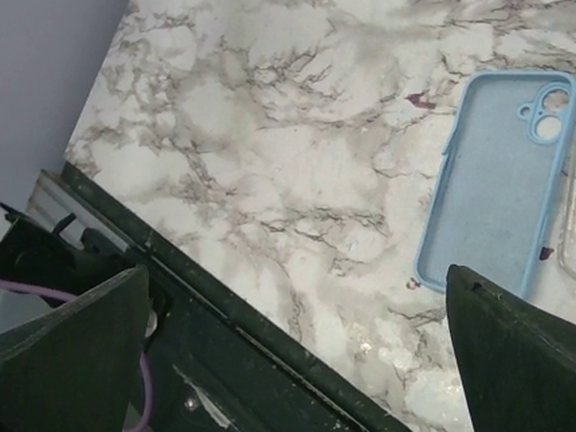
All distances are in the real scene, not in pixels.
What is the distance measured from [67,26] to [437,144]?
23.17 inches

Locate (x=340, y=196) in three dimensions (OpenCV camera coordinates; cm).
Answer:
(4.2, -1.6, 41.9)

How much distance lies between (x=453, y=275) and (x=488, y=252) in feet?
0.68

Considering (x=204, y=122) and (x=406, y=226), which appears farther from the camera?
(x=204, y=122)

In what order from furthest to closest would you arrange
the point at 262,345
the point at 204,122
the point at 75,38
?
1. the point at 75,38
2. the point at 204,122
3. the point at 262,345

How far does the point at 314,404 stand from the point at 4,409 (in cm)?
33.4

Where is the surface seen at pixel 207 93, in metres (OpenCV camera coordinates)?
(-0.086, -0.132, 0.568)

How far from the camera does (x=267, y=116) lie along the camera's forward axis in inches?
19.54

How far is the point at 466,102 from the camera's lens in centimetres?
36.2

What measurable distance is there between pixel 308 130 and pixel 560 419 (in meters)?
0.40

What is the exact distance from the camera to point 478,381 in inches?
4.57

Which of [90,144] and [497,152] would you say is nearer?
[497,152]

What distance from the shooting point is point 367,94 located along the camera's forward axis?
0.42 meters

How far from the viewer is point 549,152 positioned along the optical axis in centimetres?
31.8

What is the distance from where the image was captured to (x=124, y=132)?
66.5 cm

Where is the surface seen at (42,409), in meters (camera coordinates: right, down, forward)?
(-0.043, 0.034, 0.094)

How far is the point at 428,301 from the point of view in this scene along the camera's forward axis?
0.35 metres

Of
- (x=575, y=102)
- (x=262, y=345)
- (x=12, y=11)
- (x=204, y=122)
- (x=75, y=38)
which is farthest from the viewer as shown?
(x=75, y=38)

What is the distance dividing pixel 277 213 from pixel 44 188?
46.5 cm

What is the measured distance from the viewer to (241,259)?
477 millimetres

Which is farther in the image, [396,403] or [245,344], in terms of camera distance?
[245,344]

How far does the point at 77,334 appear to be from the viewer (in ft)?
0.35

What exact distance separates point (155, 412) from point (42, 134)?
461 millimetres
